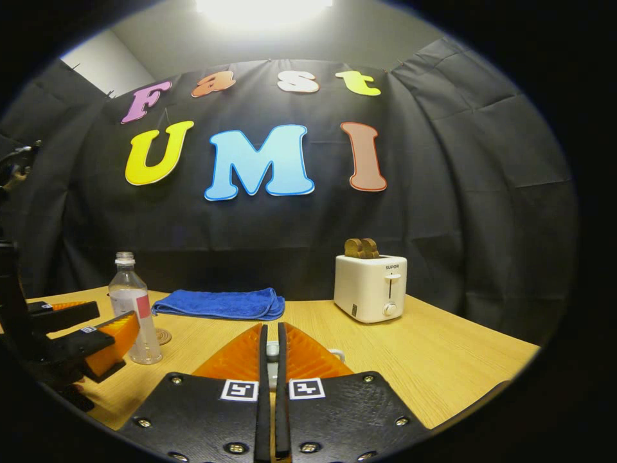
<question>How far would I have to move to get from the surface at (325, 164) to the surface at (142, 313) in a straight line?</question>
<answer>Approximately 0.68 metres.</answer>
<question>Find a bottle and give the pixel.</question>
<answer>(135, 305)</answer>
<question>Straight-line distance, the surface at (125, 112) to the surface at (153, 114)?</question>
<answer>Approximately 0.24 metres.</answer>
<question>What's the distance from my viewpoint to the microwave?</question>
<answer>There isn't a microwave in this view.</answer>
